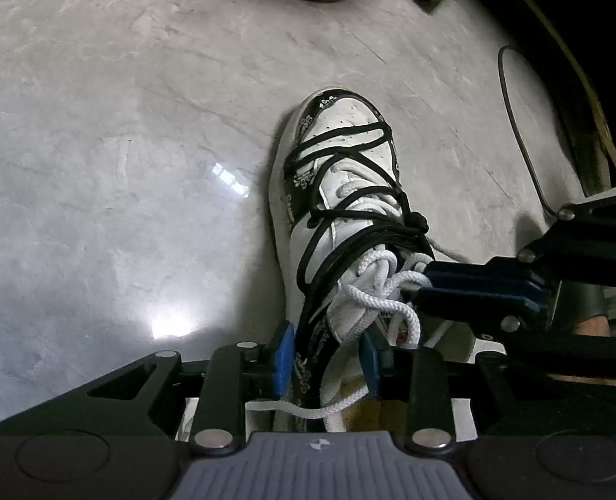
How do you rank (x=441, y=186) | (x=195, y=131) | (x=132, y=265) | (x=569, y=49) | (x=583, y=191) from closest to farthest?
1. (x=132, y=265)
2. (x=195, y=131)
3. (x=441, y=186)
4. (x=569, y=49)
5. (x=583, y=191)

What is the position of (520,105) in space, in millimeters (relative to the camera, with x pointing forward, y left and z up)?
(538, -370, 252)

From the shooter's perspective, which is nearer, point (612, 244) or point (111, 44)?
point (612, 244)

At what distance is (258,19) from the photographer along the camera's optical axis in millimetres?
296

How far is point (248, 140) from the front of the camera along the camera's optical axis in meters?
0.27

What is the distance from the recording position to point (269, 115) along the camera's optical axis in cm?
27.9

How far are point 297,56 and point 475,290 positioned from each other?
0.27m

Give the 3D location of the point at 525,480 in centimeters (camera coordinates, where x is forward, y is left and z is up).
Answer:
(4.1, -3.2, -3.5)

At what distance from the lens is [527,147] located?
0.50 m

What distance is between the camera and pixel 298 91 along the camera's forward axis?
29.9 centimetres

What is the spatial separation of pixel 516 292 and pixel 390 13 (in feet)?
1.40

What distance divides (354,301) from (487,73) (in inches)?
20.96

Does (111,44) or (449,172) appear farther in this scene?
(449,172)

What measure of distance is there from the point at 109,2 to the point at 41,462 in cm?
32.7

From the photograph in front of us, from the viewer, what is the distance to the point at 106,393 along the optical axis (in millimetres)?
78

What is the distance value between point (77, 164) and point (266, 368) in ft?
0.61

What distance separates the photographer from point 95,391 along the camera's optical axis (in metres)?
0.07

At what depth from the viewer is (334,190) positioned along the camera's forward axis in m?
0.21

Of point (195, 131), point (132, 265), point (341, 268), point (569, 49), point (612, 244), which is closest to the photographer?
point (612, 244)

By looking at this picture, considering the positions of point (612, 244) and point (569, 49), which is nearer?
point (612, 244)

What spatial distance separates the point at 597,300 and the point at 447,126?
27.1cm

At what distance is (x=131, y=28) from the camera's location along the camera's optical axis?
0.23 meters

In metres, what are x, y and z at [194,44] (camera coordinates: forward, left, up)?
(0.259, 0.093, 0.166)
